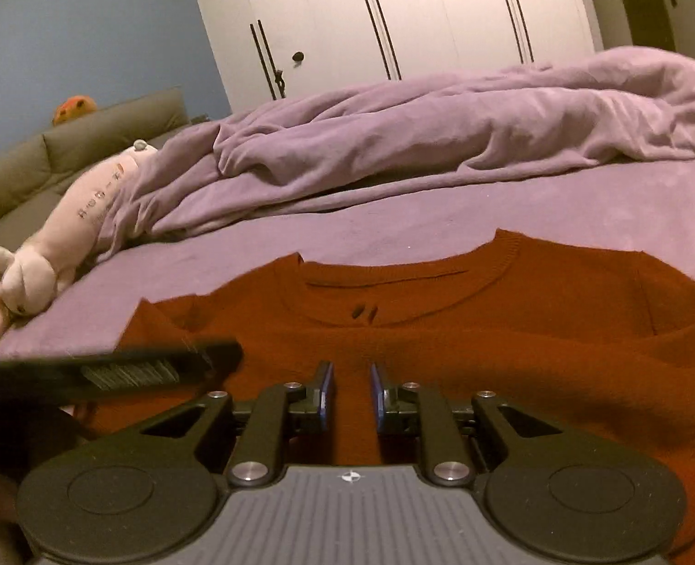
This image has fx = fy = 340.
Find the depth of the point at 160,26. Approximately 1.488 metres.
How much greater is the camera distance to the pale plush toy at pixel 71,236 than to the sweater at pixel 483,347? Approximately 0.461 metres.
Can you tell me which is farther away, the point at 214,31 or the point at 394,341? The point at 214,31.
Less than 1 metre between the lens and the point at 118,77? Nope.
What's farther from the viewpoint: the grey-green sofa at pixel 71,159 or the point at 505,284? The grey-green sofa at pixel 71,159.
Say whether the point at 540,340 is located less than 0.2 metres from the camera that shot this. Yep.
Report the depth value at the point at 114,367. Approximately 0.129 metres.
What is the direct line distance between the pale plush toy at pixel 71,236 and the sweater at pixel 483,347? Approximately 0.846 metres.
